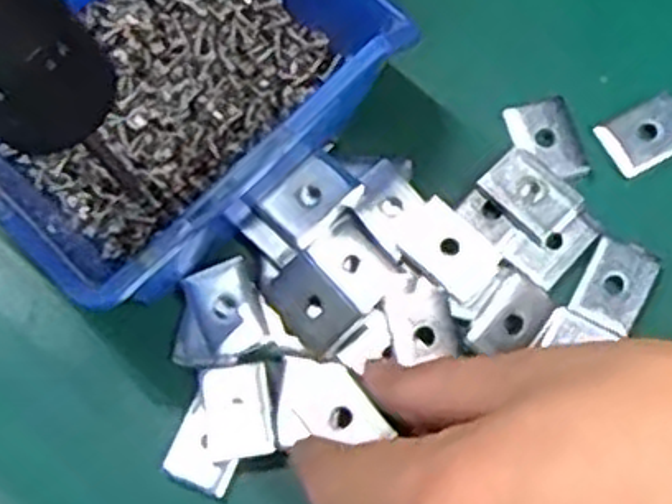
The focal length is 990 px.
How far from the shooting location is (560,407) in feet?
0.68

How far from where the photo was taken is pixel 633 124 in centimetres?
31.2

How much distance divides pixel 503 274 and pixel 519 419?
9.4 cm

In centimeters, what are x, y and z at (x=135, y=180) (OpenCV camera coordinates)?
(-6.1, -2.2, 30.4)

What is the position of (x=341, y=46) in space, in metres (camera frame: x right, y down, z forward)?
(0.002, -0.063, 0.305)

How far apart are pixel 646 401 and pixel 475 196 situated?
0.12 m

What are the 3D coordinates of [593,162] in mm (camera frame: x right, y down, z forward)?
(82, -29, 310)

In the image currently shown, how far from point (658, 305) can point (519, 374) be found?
82 millimetres

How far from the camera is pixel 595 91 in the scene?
1.044 ft

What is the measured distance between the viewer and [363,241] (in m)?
0.30

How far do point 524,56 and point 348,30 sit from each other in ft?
0.21

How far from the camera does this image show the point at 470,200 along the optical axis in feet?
1.01

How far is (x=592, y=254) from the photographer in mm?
300

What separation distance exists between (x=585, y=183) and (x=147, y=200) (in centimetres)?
13.6

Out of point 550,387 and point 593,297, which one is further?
point 593,297

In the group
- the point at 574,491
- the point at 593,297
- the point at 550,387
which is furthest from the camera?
the point at 593,297

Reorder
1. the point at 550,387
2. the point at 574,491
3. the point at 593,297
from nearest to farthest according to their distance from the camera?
the point at 574,491, the point at 550,387, the point at 593,297

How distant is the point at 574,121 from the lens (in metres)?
0.31

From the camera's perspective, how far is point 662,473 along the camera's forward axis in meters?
0.19

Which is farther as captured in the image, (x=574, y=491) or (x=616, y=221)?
(x=616, y=221)

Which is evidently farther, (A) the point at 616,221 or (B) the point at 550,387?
(A) the point at 616,221

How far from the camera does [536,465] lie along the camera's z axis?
199mm

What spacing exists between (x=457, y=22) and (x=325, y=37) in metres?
0.06
